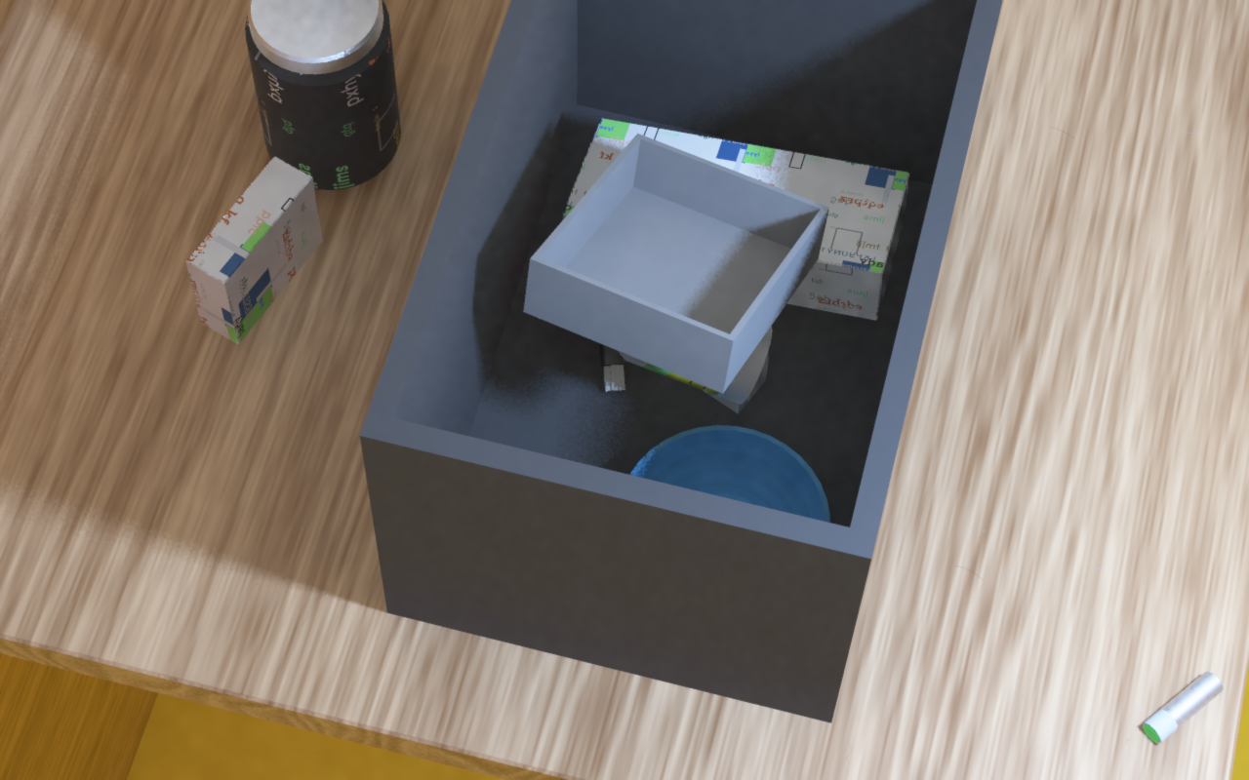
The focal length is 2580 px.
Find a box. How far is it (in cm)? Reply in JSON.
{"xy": [255, 250], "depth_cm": 150.9}
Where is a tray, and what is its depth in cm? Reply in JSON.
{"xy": [676, 261], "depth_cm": 144.5}
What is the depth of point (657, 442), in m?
1.528
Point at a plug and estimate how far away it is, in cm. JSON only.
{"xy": [612, 369], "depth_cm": 153.6}
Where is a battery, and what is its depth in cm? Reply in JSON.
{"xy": [1183, 707], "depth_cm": 144.2}
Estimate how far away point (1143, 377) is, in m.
1.559
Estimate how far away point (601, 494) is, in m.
1.271
